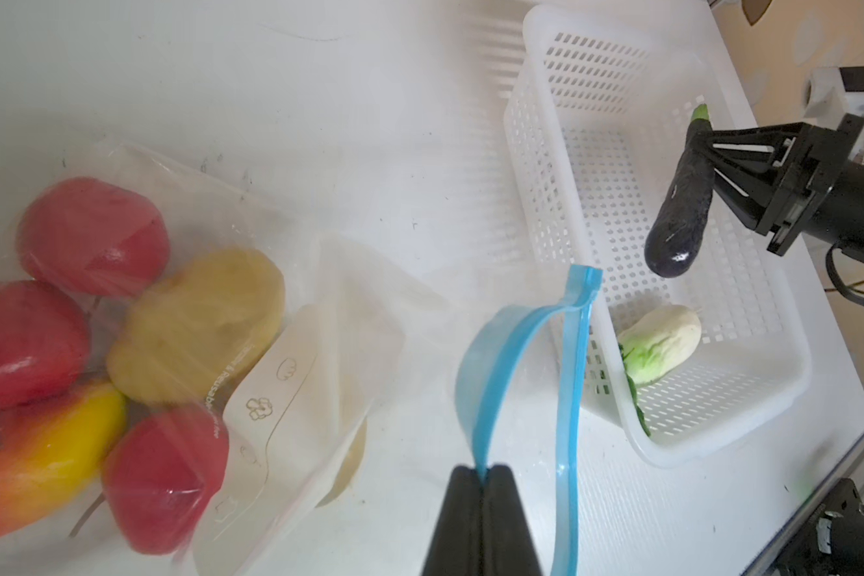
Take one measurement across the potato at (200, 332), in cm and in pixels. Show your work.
Physical size ≈ 6.6 cm
Edges: (156, 283), (242, 377)
Size in pixels = √((242 - 156)² + (377 - 283)²) = 127 px
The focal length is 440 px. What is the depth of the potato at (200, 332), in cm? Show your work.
Distance from the camera = focal length · physical size / size in pixels = 440 · 6.6 / 127 = 22.9 cm
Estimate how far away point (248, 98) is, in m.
0.327
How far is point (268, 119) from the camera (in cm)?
32.9
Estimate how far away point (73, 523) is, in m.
0.222
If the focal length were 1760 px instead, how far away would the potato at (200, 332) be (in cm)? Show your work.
Distance from the camera = focal length · physical size / size in pixels = 1760 · 6.6 / 127 = 91.5 cm
